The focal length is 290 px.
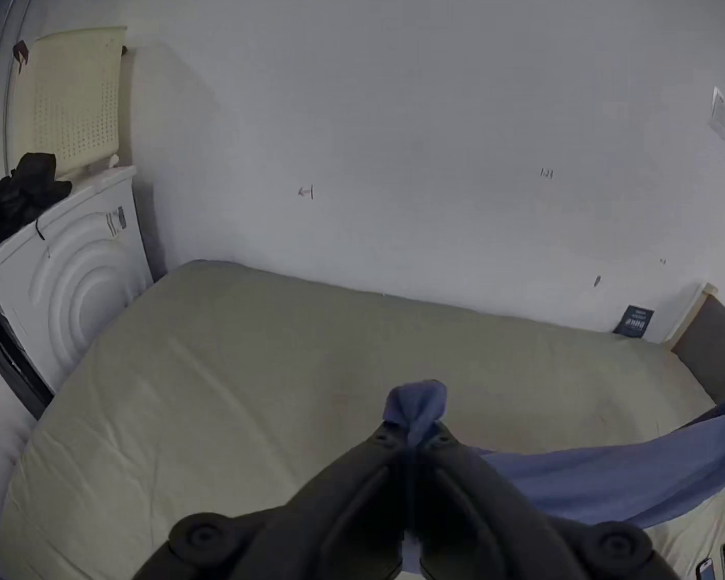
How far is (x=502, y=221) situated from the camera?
73.5cm

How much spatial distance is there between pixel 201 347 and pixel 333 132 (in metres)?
0.612

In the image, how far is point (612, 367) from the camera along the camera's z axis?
661 millimetres

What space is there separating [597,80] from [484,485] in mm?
920

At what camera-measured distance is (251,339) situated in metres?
0.657

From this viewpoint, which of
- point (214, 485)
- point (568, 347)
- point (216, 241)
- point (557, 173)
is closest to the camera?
point (214, 485)

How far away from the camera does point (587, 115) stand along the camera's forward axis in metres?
0.520

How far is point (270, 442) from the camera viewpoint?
0.452 meters

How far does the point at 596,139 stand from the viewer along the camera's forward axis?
0.546 metres

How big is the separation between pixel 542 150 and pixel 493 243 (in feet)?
0.996

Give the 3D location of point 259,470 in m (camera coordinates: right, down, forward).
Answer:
(-0.181, 0.291, 0.406)

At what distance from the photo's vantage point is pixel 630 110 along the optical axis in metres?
0.464

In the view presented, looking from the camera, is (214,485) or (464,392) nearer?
(214,485)

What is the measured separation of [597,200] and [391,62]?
68.8cm

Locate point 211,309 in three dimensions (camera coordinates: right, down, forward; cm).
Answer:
(-40.5, 4.7, 72.4)

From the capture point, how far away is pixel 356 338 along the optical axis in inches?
27.84

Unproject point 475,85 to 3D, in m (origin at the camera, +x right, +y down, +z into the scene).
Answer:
(0.249, -0.507, 0.561)

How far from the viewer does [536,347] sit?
0.730 metres

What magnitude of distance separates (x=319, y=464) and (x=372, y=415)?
142 mm

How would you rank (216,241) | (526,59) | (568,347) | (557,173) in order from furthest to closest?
(216,241), (568,347), (557,173), (526,59)

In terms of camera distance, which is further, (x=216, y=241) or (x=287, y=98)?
(x=216, y=241)

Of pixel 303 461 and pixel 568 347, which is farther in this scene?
pixel 568 347

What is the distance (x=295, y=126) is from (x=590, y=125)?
2.605 ft
